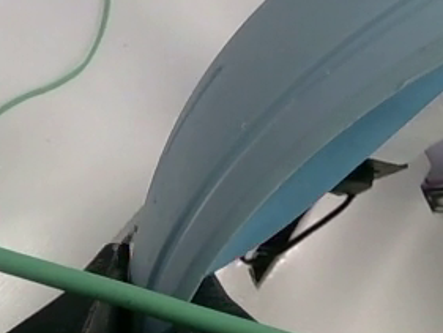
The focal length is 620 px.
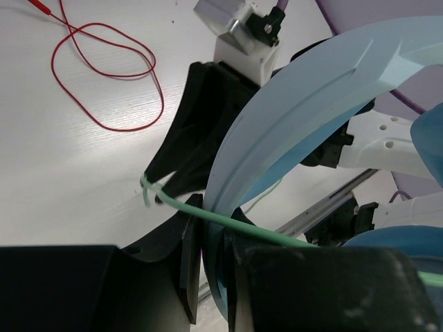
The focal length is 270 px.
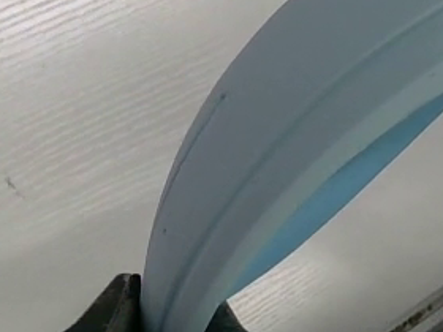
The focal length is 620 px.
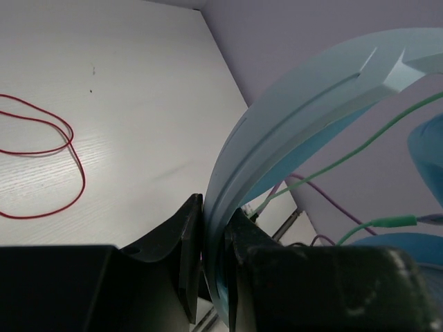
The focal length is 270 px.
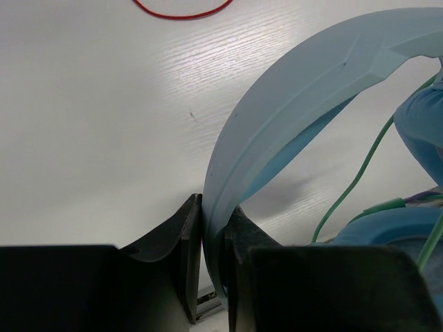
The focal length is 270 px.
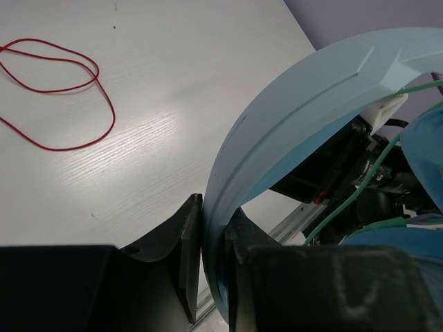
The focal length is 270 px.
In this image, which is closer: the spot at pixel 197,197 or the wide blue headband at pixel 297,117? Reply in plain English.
In the comparison between the spot at pixel 197,197 and the wide blue headband at pixel 297,117, the closer to the camera is the wide blue headband at pixel 297,117.
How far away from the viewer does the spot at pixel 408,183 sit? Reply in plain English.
The picture puts the spot at pixel 408,183 at a depth of 30.5 cm.
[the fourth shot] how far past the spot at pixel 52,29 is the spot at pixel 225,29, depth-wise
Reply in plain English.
Along the optical axis, the spot at pixel 225,29 is offset behind the spot at pixel 52,29 by 35.6 cm.
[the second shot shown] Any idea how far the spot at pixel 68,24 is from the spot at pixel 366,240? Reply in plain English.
The straight-line distance between the spot at pixel 68,24 and the spot at pixel 366,240 is 50.6 cm.
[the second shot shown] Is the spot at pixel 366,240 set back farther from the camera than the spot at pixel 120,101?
No
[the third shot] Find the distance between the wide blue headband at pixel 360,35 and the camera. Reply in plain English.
The estimated depth of the wide blue headband at pixel 360,35 from the camera is 9.4 cm.
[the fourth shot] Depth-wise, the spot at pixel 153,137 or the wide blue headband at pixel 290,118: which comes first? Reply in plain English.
Comparing the spot at pixel 153,137 with the wide blue headband at pixel 290,118, the nearer to the camera is the wide blue headband at pixel 290,118.
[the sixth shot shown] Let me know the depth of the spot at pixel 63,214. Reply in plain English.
The depth of the spot at pixel 63,214 is 37.1 cm.
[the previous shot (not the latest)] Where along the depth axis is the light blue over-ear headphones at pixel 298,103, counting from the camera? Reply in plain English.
The light blue over-ear headphones at pixel 298,103 lie at roughly 8.6 cm from the camera.
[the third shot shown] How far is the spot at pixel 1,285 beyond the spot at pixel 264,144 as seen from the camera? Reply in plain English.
The camera's distance to the spot at pixel 1,285 is greater than its distance to the spot at pixel 264,144 by 22.3 cm.
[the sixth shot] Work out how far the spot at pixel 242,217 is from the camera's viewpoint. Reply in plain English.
In camera coordinates, the spot at pixel 242,217 has a depth of 10.7 cm.
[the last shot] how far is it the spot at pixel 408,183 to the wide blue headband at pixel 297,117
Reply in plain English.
The estimated distance from the wide blue headband at pixel 297,117 to the spot at pixel 408,183 is 29.0 cm.
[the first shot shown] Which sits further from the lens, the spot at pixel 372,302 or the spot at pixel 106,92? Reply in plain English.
For the spot at pixel 106,92 versus the spot at pixel 372,302, the deeper object is the spot at pixel 372,302.
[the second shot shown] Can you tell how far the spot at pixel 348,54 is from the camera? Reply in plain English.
Along the camera's viewing axis, the spot at pixel 348,54 is 8.4 cm out.
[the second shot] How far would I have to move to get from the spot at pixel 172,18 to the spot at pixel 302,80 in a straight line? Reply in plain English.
The estimated distance from the spot at pixel 302,80 to the spot at pixel 172,18 is 52.9 cm.
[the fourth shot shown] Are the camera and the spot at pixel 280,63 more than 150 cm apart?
No
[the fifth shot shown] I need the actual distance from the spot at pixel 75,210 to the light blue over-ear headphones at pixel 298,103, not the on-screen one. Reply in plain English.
The real-world distance between the spot at pixel 75,210 and the light blue over-ear headphones at pixel 298,103 is approximately 27.3 cm.
